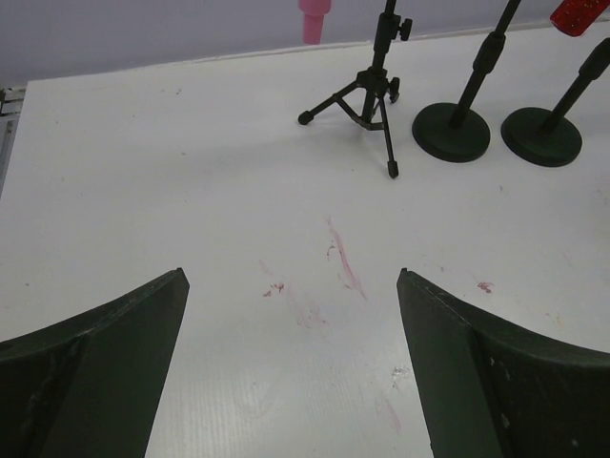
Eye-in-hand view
<question>Range to the tripod seen at (368, 100) (m)?</question>
<answer>0.487 m.</answer>
<question>dist the table seen at (343, 259) to the tripod seen at (368, 100) (m)?</question>
<answer>0.214 m.</answer>
<question>does the table seen at (343, 259) sit closer to the lens than point (551, 157) does
(yes/no)</question>
<answer>Yes.</answer>
<question>depth of point (533, 43) relative to point (302, 282), how much more
Answer in m.</question>
<answer>0.271 m.</answer>
<question>What is the distance between the camera and point (140, 370) (m)?</question>
<answer>0.110 m.</answer>
<question>What's the distance from my viewpoint to point (45, 135) (m)?</question>
<answer>0.510 m.</answer>
